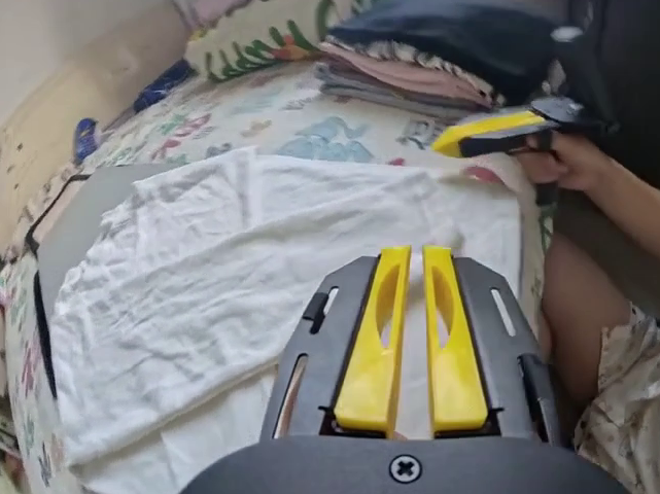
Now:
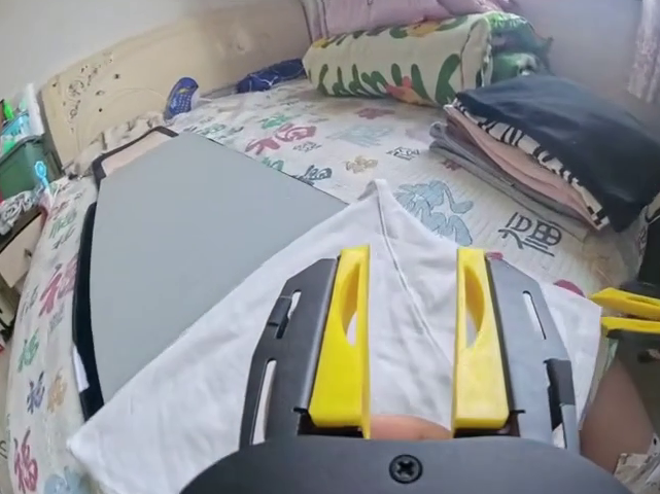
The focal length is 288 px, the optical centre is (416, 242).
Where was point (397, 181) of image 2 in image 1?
[293, 130]
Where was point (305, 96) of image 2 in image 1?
[199, 90]
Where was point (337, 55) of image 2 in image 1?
[215, 38]
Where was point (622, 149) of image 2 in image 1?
[503, 28]
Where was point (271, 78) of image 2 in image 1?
[163, 87]
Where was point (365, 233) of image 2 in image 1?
[260, 183]
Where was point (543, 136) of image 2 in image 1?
[418, 39]
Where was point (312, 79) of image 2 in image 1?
[200, 72]
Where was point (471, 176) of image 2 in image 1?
[363, 103]
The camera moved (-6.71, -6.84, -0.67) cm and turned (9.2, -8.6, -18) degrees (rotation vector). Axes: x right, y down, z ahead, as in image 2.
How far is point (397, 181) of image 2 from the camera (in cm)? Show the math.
In image 1: (293, 130)
Lens distortion: too large to triangulate
Depth ≈ 63.3 cm
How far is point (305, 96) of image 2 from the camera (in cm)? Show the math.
In image 1: (199, 90)
Lens distortion: too large to triangulate
Depth ≈ 139.1 cm
